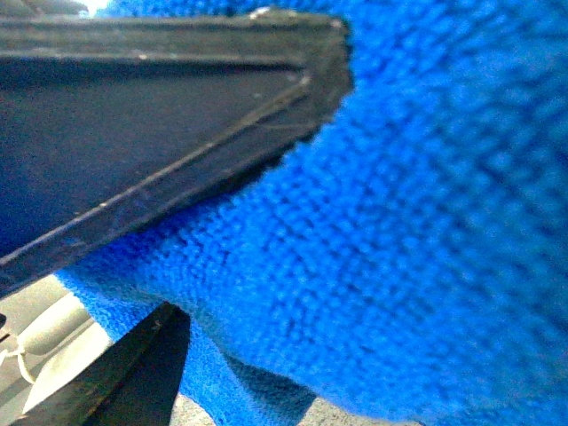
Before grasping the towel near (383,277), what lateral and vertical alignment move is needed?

Right: 0.008 meters, up: 0.034 meters.

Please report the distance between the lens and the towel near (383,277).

0.054 meters.

